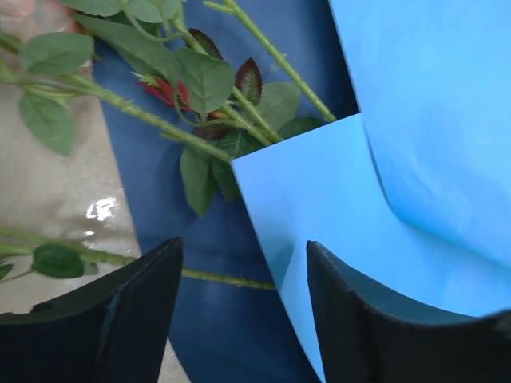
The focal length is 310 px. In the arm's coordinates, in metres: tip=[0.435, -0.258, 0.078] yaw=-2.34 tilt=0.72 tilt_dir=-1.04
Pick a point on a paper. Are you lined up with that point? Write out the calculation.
Paper: at (428, 61)
Going straight down, the gripper lands at: (226, 218)
Offset right in the picture ≈ 0.099 m
Offset up in the picture ≈ 0.090 m
Picture right, in the arm's axes = (cos(yaw), sin(yaw)) = (cos(-2.34), sin(-2.34)) = (-0.696, -0.718)
Picture up, in the arm's axes = (-sin(yaw), cos(yaw)) = (0.718, -0.696)
Move = offset right × picture right + offset up × picture up = 0.099 × (-0.696, -0.718) + 0.090 × (0.718, -0.696) = (-0.004, -0.134) m
Goal = tip + move = (0.435, -0.258) + (-0.004, -0.134) = (0.431, -0.392) m
Length of the move = √((-0.004)² + (-0.134)²) = 0.134 m
Lined up (within 0.02 m)? 0.134 ≥ 0.02, so no
